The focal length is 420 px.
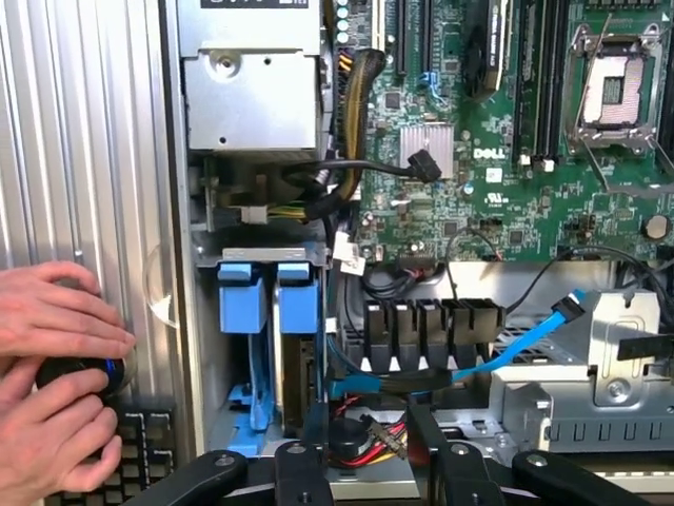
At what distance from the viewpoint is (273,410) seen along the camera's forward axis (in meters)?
0.273

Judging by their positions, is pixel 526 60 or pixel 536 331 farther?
pixel 526 60

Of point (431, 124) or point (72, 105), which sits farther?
point (72, 105)

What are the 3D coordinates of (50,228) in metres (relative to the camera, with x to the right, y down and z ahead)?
(-0.267, -0.028, 0.382)

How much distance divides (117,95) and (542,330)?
0.392 metres

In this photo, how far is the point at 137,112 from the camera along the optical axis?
36.9cm

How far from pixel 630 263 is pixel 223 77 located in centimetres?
38.9

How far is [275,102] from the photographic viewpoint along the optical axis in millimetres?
203

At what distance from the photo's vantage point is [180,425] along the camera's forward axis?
1.343ft

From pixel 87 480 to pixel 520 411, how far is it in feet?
1.076

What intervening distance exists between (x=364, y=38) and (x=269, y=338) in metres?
0.250

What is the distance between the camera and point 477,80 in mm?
293

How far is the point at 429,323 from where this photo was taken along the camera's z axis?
0.978 ft

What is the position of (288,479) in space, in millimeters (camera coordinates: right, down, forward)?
(-10, 45, 84)

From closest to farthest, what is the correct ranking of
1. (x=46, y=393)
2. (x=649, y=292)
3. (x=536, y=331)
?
(x=536, y=331), (x=649, y=292), (x=46, y=393)

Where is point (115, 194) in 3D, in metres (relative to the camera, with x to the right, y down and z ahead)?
(-0.204, -0.059, 0.380)

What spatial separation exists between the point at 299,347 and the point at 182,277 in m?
0.076

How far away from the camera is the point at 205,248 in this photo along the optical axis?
0.810ft

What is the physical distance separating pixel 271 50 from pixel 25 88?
29.8 cm

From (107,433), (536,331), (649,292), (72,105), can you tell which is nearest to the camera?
(536,331)

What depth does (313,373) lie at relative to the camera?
0.793 feet

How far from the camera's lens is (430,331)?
29.9 cm
